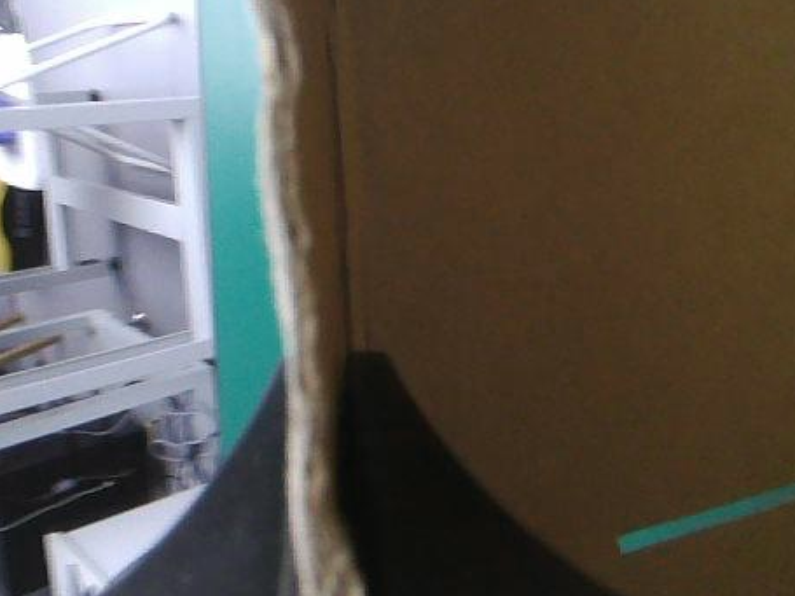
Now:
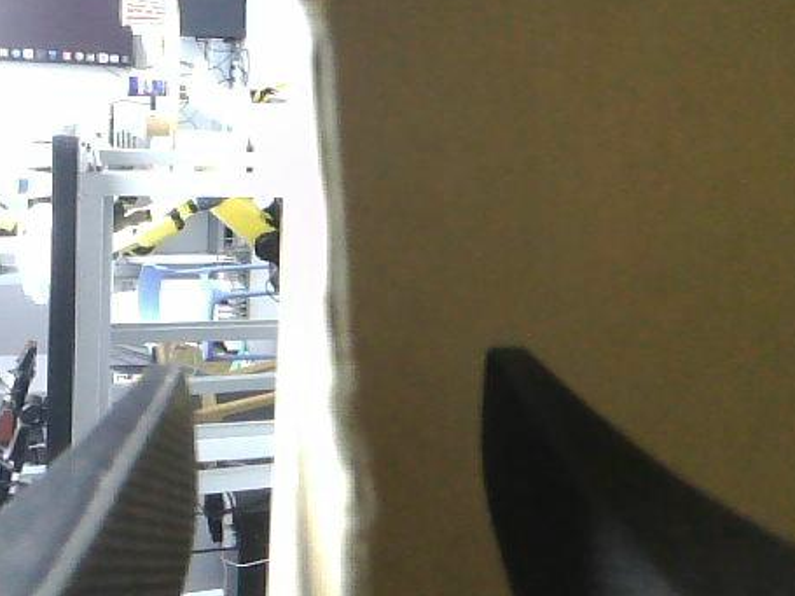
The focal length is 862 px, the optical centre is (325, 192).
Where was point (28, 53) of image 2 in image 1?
out of view
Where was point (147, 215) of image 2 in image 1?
out of view
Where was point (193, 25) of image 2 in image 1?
out of view
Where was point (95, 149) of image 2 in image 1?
out of view
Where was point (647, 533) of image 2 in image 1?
on the gripper
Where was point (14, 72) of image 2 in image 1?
out of view
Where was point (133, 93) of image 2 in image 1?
out of view
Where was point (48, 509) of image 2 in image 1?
on the gripper
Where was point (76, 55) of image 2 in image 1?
out of view
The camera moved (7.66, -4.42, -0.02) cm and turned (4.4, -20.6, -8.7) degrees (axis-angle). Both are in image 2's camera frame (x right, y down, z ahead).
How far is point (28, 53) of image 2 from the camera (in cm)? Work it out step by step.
Match in image 1: out of view, so can't triangulate
Depth by eye ≈ 576.5 cm
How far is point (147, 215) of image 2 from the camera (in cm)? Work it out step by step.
Match in image 1: out of view, so can't triangulate
Depth by eye ≈ 353.1 cm
